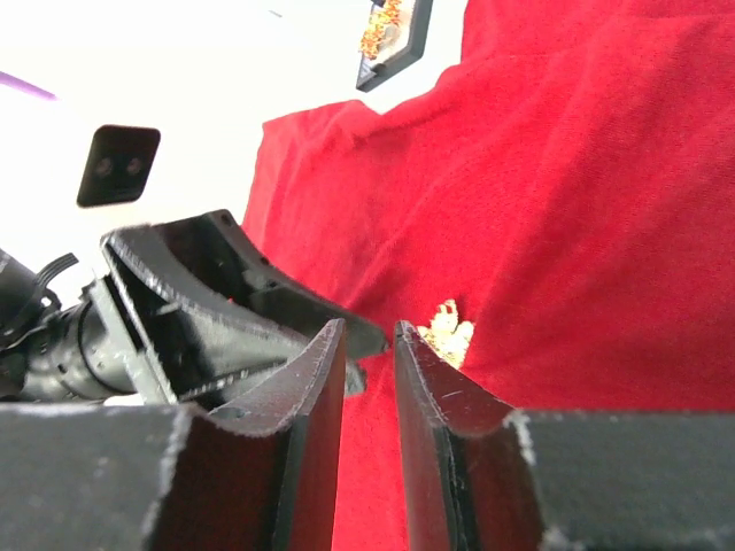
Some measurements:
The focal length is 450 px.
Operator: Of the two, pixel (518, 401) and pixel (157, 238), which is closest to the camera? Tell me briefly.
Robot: Of the two, pixel (518, 401) and pixel (157, 238), the one nearest the camera is pixel (518, 401).
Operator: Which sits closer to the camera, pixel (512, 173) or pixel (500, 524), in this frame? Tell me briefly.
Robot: Between pixel (500, 524) and pixel (512, 173), the nearer to the camera turns out to be pixel (500, 524).
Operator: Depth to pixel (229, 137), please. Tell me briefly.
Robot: In this image, the depth of pixel (229, 137) is roughly 66.3 cm.
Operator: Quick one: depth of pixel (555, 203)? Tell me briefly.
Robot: Pixel (555, 203) sits 15.4 cm from the camera.
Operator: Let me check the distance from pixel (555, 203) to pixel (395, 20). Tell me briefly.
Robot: Measured point to point, pixel (555, 203) and pixel (395, 20) are 19.5 cm apart.
